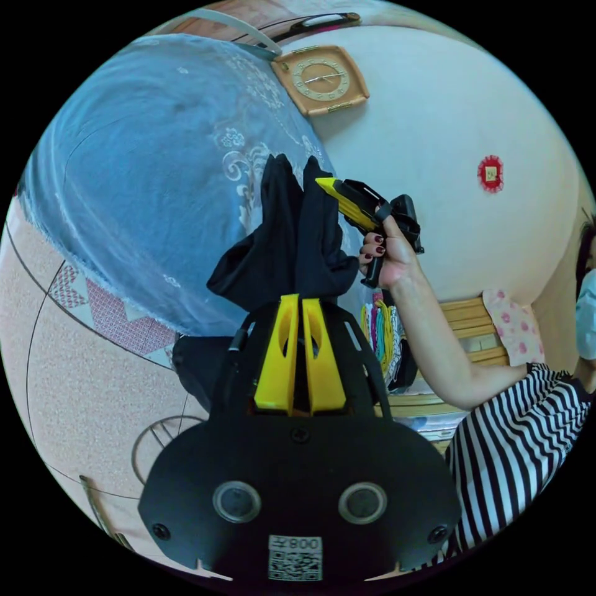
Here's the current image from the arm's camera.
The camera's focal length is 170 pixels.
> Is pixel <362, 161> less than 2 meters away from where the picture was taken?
yes
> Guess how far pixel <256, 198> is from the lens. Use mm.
319 millimeters
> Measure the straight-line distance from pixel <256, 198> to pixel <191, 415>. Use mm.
1117 millimeters
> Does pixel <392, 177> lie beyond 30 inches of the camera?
yes
